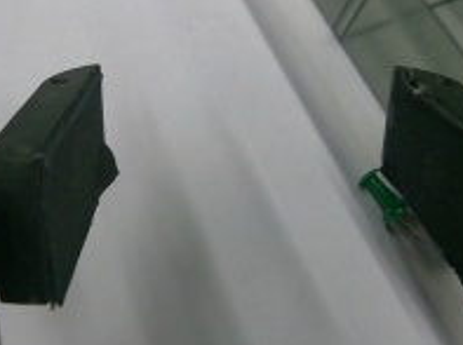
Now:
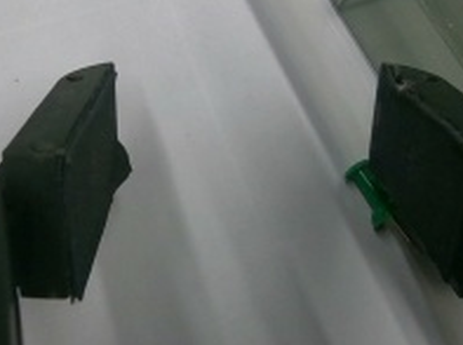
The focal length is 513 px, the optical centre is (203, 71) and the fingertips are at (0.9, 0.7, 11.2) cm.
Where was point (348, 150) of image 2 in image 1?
[354, 162]
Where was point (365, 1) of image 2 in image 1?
[362, 31]
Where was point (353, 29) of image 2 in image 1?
[352, 56]
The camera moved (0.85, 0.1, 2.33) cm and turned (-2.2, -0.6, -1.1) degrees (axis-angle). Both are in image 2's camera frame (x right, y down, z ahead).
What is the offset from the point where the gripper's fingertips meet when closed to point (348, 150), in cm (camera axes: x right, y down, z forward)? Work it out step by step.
Same point in image 1: (354, 162)
Lens distortion: small
With the camera's turn undone = (354, 162) rotated by (2.2, 0.6, 1.1) degrees = (357, 145)
Parallax in x = 357 - 348 = 9 px, too small to triangulate
Depth ≈ 12.0 cm
Right of the camera = (x - centre x) × depth / focal length = (348 - 203) × 12.0 / 513 = 3.4 cm
Down from the camera = (y - centre y) × depth / focal length = (150 - 71) × 12.0 / 513 = 1.8 cm
Offset = (right, down, depth) - fingertips = (3.4, 1.8, 12.0) - (0.9, 0.7, 11.2) = (2.5, 1.1, 0.8) cm
Would the fingertips close on that exact spot? maybe
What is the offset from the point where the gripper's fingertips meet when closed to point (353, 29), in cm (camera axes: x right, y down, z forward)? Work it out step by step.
Same point in image 1: (352, 56)
Lens distortion: small
With the camera's turn undone = (352, 56) rotated by (2.2, 0.6, 1.1) degrees = (359, 39)
Parallax in y = 39 - 29 = 10 px
Pixels from centre = 39 - 71 = -32 px
Depth = (focal length × move down - pixels from centre × move ahead) / parallax = (513 × 0.1 - (-32) × 2.33) / 10 = (51.3 - (-74.56)) / 10 = 125.86 / 10 = 12.6 cm
Right of the camera = (x - centre x) × depth / focal length = (353 - 203) × 12.6 / 513 = 3.7 cm
Down from the camera = (y - centre y) × depth / focal length = (29 - 71) × 12.6 / 513 = -1.0 cm
Offset = (right, down, depth) - fingertips = (3.7, -1.0, 12.6) - (0.9, 0.7, 11.2) = (2.8, -1.7, 1.4) cm
Would the fingertips close on that exact spot? no
